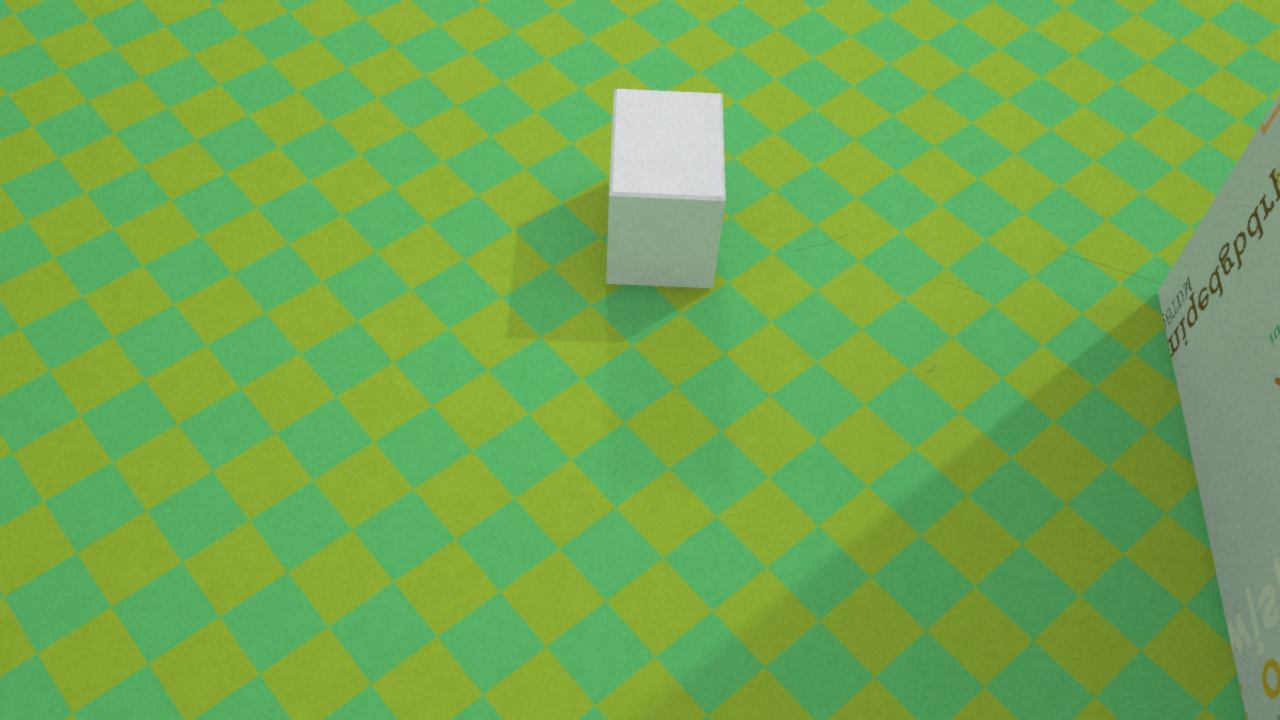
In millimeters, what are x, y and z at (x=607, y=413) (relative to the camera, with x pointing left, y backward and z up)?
(9, -344, -15)

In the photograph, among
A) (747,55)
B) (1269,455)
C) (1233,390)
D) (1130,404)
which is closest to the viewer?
(1269,455)

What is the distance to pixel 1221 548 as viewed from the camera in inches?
12.60

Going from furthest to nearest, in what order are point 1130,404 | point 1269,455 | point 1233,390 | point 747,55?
point 747,55, point 1130,404, point 1233,390, point 1269,455

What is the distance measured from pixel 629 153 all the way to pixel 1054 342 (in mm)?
141

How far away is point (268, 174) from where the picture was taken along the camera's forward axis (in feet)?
1.290

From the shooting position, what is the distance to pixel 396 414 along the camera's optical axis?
0.341 metres

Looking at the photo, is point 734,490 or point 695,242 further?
point 695,242

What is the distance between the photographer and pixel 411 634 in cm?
30.3

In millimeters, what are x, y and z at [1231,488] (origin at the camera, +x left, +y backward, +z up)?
(-156, -318, -34)

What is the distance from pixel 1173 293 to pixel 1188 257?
0.013 meters

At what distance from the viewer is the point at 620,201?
13.44 inches

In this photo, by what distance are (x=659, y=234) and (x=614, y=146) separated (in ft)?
0.094

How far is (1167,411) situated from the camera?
13.90 inches

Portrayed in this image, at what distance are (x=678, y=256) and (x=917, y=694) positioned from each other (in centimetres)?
14.1

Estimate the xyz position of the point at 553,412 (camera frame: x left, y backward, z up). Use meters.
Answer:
(0.025, -0.344, -0.015)

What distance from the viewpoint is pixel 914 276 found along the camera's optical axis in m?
0.379

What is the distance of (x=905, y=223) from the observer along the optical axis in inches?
15.45

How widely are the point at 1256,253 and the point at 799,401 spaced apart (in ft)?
0.415

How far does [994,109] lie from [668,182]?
14.9cm

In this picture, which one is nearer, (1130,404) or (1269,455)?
(1269,455)

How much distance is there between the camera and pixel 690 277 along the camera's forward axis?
36.8cm
